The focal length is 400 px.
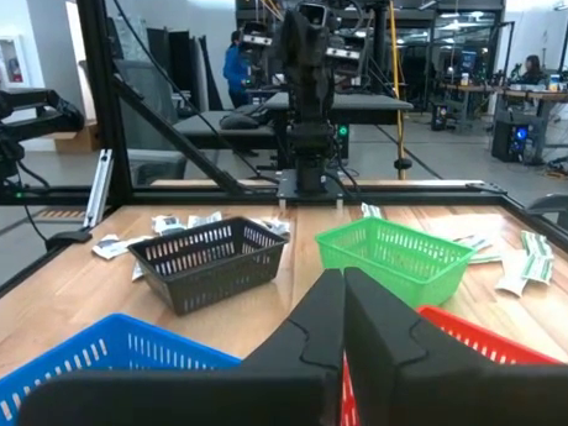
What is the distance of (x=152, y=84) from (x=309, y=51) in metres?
1.28

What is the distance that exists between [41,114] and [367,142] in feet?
12.16

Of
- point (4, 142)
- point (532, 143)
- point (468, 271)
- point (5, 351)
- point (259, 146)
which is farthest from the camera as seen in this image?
point (532, 143)

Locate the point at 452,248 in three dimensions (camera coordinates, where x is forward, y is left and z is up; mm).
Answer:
(450, -195, -41)

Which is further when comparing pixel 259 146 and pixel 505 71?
pixel 505 71

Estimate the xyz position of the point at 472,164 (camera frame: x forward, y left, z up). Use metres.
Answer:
(3.832, -1.856, 0.474)

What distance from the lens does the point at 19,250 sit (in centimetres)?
250.2

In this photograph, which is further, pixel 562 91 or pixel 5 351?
pixel 562 91

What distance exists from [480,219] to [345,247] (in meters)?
0.32

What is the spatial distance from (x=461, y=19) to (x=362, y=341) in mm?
4678

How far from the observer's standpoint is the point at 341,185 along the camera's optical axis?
77.3 centimetres

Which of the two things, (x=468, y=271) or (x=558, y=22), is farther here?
(x=558, y=22)

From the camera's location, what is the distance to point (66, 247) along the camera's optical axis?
0.61 meters

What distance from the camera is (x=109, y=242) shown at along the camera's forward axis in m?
0.60

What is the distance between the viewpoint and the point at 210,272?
42.2cm

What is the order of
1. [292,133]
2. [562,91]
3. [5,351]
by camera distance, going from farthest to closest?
1. [562,91]
2. [292,133]
3. [5,351]

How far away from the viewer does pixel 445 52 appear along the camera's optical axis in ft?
13.28

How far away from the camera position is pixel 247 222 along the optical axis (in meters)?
0.54

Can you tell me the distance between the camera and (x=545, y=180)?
3461mm

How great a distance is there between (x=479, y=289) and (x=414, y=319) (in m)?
0.44

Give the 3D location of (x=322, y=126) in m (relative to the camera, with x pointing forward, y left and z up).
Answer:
(0.709, -0.070, 0.153)

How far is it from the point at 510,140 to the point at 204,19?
3203mm

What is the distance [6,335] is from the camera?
40.7cm
